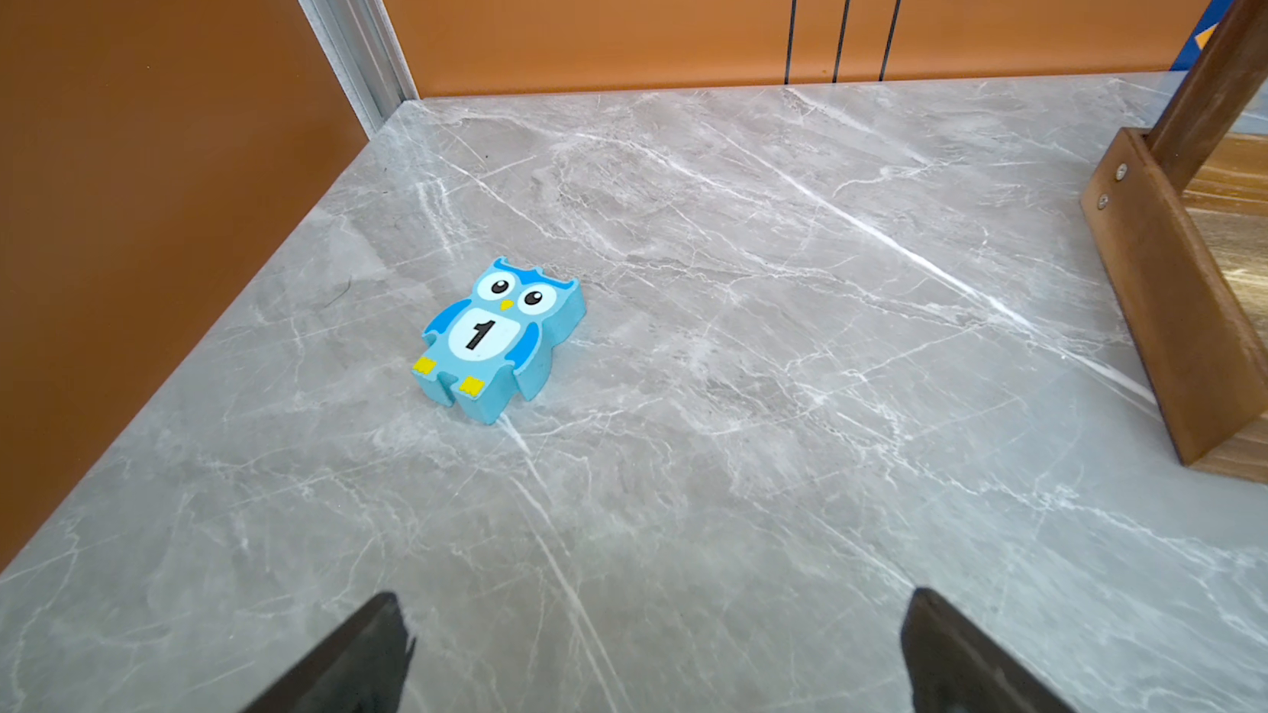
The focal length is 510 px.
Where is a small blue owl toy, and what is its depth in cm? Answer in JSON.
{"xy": [492, 337], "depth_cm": 21.4}
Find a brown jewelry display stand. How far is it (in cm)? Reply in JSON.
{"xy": [1250, 232], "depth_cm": 23.7}
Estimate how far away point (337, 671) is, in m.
0.073
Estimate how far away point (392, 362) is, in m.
0.234
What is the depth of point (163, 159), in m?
0.278
